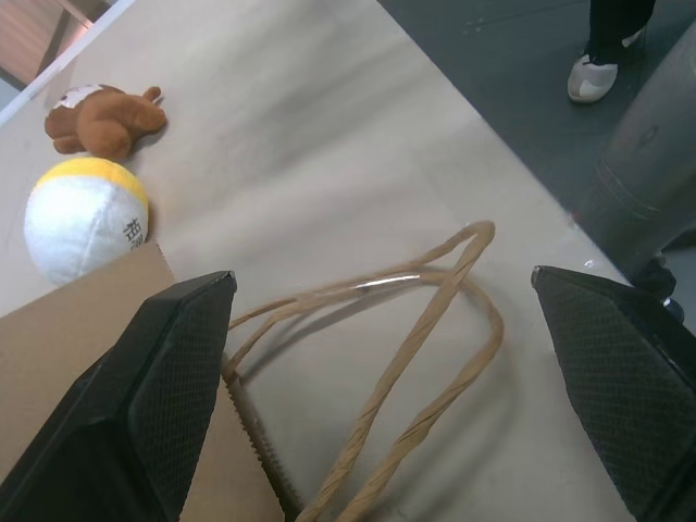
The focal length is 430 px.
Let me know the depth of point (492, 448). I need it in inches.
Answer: 4.2
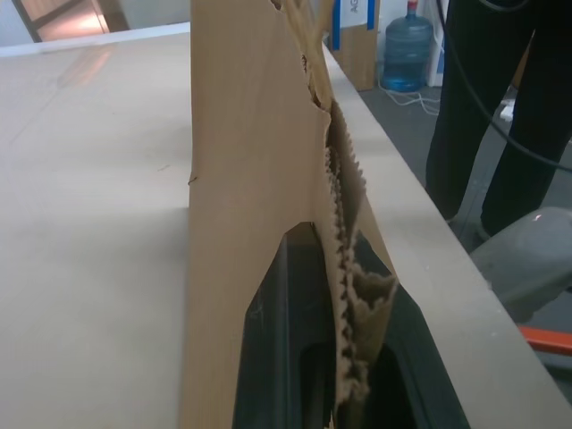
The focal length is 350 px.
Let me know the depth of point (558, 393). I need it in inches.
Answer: 5.8
